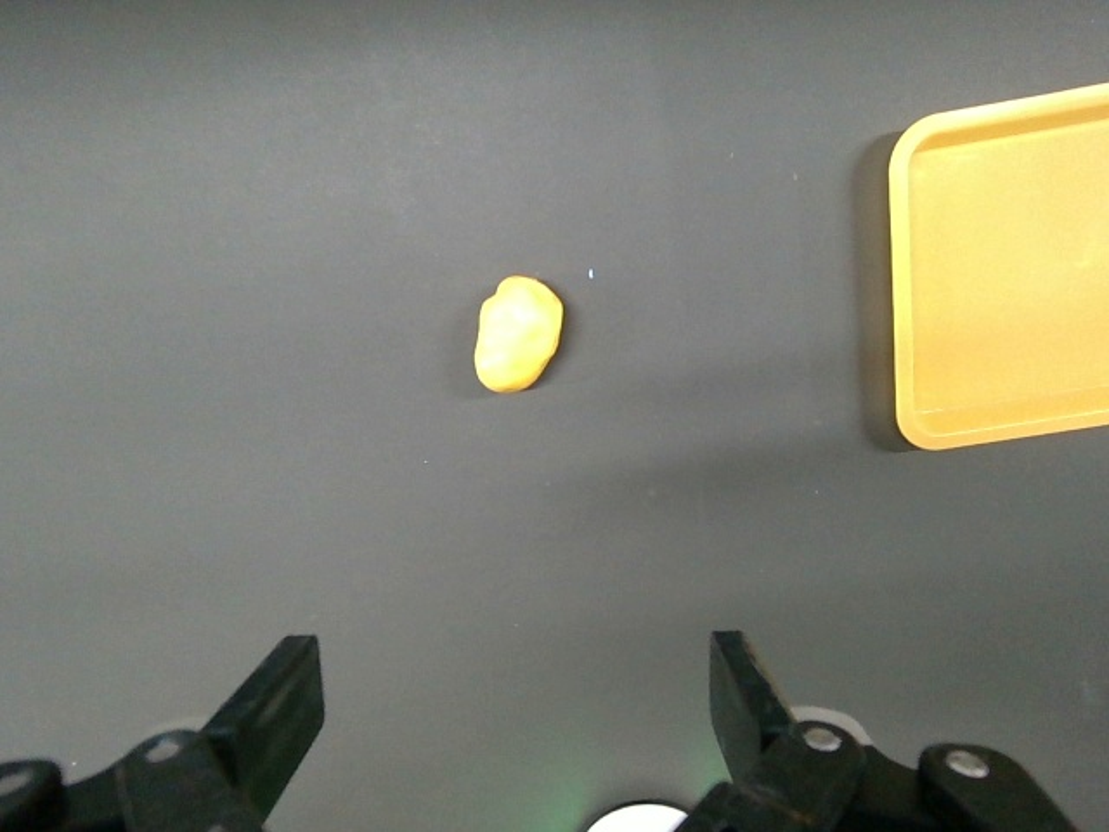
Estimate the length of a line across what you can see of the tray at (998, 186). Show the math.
Real size ≈ 26.3 cm
Edge pixels: (998, 104), (998, 439)
Size in the image = 439 − 104 = 335 px
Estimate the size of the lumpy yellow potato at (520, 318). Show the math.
Real size ≈ 8.9 cm
Edge pixels: (511, 390), (526, 279)
Size in the image = √((526 − 511)² + (390 − 279)²) = 112 px
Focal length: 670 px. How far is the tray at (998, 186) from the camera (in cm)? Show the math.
Distance from the camera = focal length × real size ÷ size in the image = 670 × 26.3 ÷ 335 = 52.6 cm
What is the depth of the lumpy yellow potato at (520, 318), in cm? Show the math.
Distance from the camera = focal length × real size ÷ size in the image = 670 × 8.9 ÷ 112 = 53.2 cm
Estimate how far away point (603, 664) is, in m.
0.664
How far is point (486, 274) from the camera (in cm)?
55.9
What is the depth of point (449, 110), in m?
0.522
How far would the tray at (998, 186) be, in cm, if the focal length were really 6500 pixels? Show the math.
Distance from the camera = focal length × real size ÷ size in the image = 6500 × 26.3 ÷ 335 = 510.3 cm
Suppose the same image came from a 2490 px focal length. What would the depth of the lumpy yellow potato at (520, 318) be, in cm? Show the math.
Distance from the camera = focal length × real size ÷ size in the image = 2490 × 8.9 ÷ 112 = 197.9 cm
